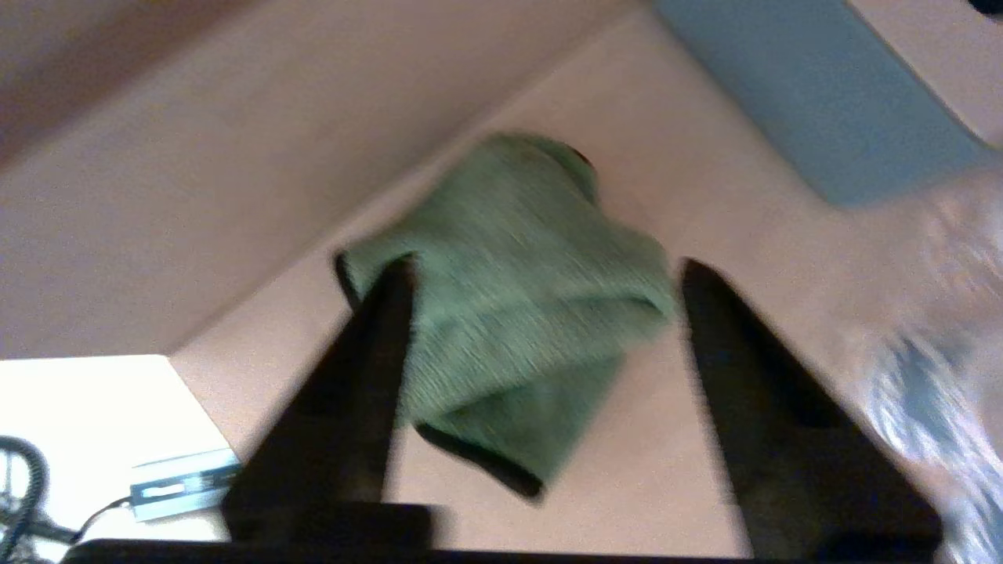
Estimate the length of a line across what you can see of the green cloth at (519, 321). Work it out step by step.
Physical size ≈ 12.1 cm
Opposite edges: (418, 205), (596, 409)
Size in pixels = √((596 - 418)² + (409 - 205)²) = 271 px
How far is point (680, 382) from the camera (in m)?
0.27
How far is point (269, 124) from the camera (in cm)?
17.4
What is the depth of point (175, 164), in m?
0.16
